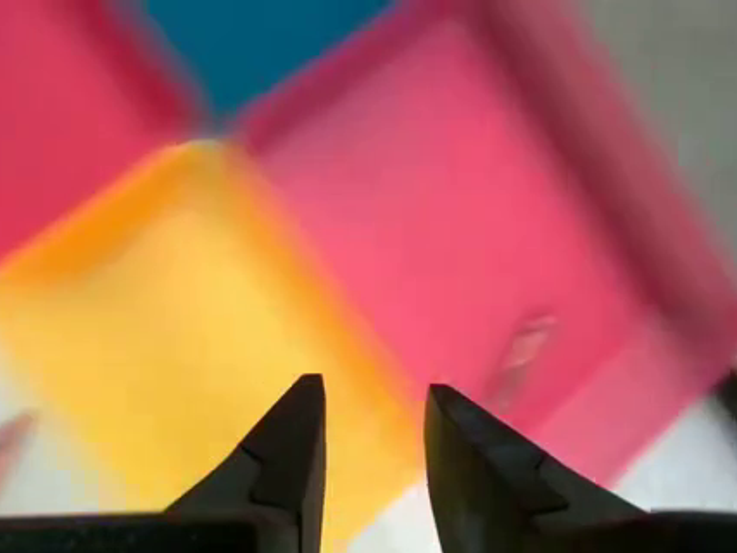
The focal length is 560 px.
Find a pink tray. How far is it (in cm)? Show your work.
Position in the image: (482, 197)
Edge pixels: (377, 329), (645, 143)
Span in the image = √((645 − 377)² + (329 − 143)²) = 326 px
Physical span ≈ 17.8 cm
Distance from the camera = focal length × physical span ÷ span in the image = 560 × 17.8 ÷ 326 = 30.6 cm
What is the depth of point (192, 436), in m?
0.305
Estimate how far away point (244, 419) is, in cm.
31.0
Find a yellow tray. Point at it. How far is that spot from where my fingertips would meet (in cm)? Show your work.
Where the fingertips would meet: pixel (380, 409), depth ≈ 10.9 cm
Yellow tray: pixel (159, 313), depth ≈ 30.3 cm
Forward = object depth − fingertip depth = 30.3 − 10.9 = 19.4 cm
Right of the fingertips ≈ -10.1 cm
Down from the fingertips ≈ -1.9 cm
Straight-line distance = √(forward² + right² + down²) = √(19.4² + (-10.1)² + (-1.9)²) = 22.0 cm
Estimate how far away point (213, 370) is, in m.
0.308
